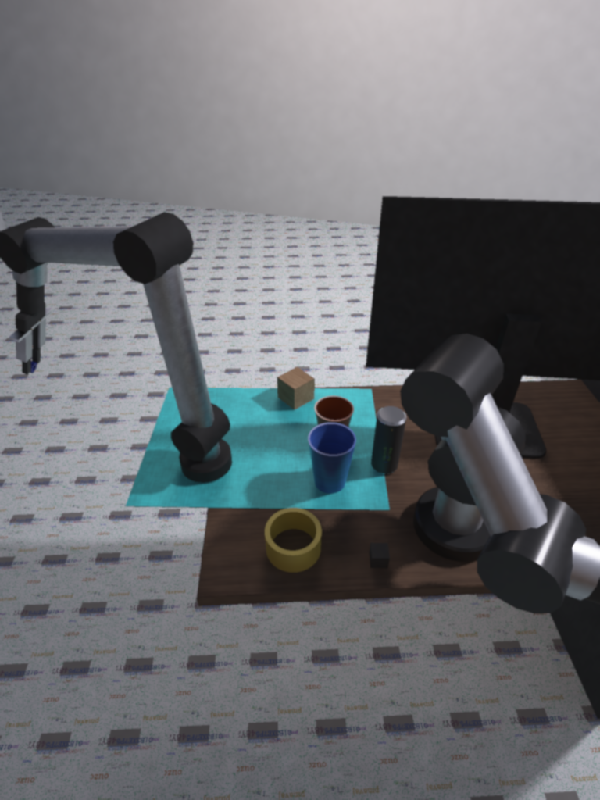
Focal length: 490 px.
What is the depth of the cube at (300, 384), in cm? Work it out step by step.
Actual span ≈ 9.4 cm
Endpoints: (278, 397), (313, 378)
Span in pixels = sqrt((313 - 278)^2 + (397 - 378)^2) = 40 px
Distance = focal length * actual span / span in pixels = 490 * 9.4 / 40 = 115.2 cm
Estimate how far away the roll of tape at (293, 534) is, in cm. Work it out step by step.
Actual span ≈ 10.3 cm
Endpoints: (293, 508), (293, 572)
Span in pixels = 572 - 508 = 64 px
Distance = focal length * actual span / span in pixels = 490 * 10.3 / 64 = 78.9 cm
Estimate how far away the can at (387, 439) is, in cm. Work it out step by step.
Actual span ≈ 4.9 cm
Endpoints: (374, 438), (401, 441)
Span in pixels = sqrt((401 - 374)^2 + (441 - 438)^2) = 27 px
Distance = focal length * actual span / span in pixels = 490 * 4.9 / 27 = 88.9 cm
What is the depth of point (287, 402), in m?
1.11
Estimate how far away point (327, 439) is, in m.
0.92
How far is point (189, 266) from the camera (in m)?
3.14
